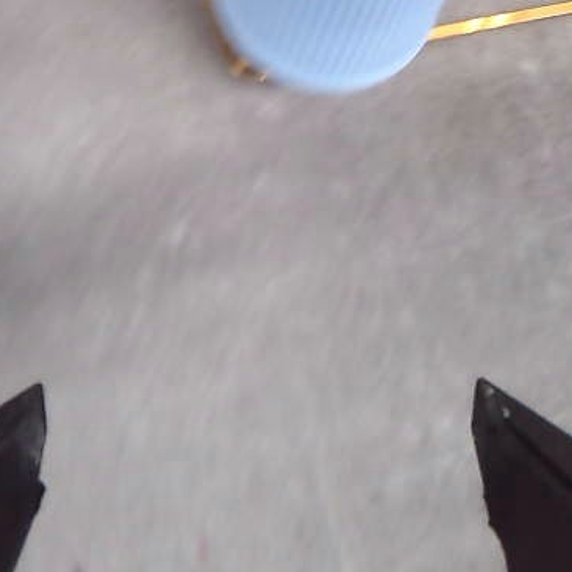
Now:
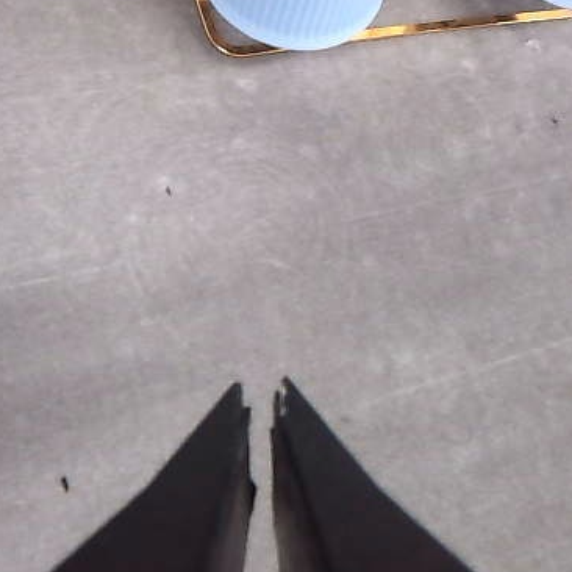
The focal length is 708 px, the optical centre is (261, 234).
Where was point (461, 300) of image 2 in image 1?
[509, 358]
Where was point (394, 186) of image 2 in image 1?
[437, 226]
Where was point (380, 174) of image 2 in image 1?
[421, 212]
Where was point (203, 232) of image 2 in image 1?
[222, 296]
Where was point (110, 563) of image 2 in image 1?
on the gripper
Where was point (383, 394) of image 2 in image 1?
[420, 472]
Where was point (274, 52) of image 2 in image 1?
hidden
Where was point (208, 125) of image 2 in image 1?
[226, 167]
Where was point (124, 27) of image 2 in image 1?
[127, 50]
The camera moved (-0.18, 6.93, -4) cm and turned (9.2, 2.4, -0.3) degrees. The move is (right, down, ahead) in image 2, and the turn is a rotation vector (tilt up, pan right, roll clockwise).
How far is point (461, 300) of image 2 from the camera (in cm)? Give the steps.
Match in image 1: (509, 358)
Lens distortion: small
With the camera's turn undone = (509, 358) rotated by (-9.2, -2.4, 0.3) degrees = (485, 478)
Shift in y = 478 − 300 = 178 px
Pixels from centre = 478 − 234 = 244 px
Depth = (focal length × move down − pixels from centre × move ahead) ÷ shift = (708 × 6.93 − 244 × (-4)) ÷ 178 = (4906.44 − (-976)) ÷ 178 = 5882.44 ÷ 178 = 33.0 cm
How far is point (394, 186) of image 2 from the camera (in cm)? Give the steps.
Match in image 1: (437, 226)
Lens distortion: small
With the camera's turn undone = (437, 226) rotated by (-9.2, -2.4, 0.3) degrees = (407, 341)
Shift in y = 341 − 186 = 155 px
Pixels from centre = 341 − 234 = 107 px
Depth = (focal length × move down − pixels from centre × move ahead) ÷ shift = (708 × 6.93 − 107 × (-4)) ÷ 155 = (4906.44 − (-428)) ÷ 155 = 5334.44 ÷ 155 = 34.4 cm
